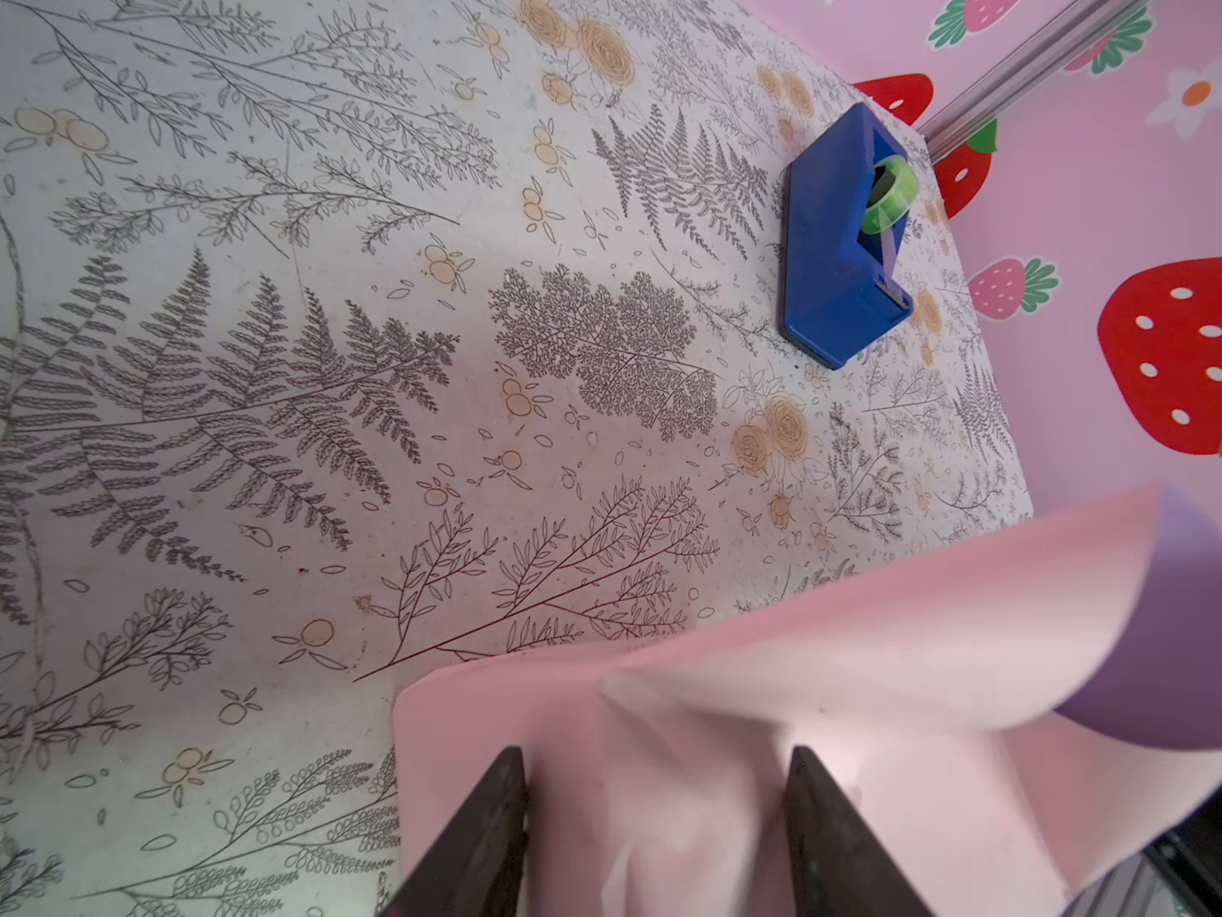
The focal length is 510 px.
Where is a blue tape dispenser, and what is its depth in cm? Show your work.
Location: (849, 179)
Opposite edges: (784, 233), (902, 238)
Size in pixels = √((902 - 784)² + (238 - 233)²) = 118 px
Physical size ≈ 7.8 cm
Distance from the camera = focal length × physical size / size in pixels = 510 × 7.8 / 118 = 33.7 cm
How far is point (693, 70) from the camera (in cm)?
36.3
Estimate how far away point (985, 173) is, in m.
0.623
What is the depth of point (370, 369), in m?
0.193
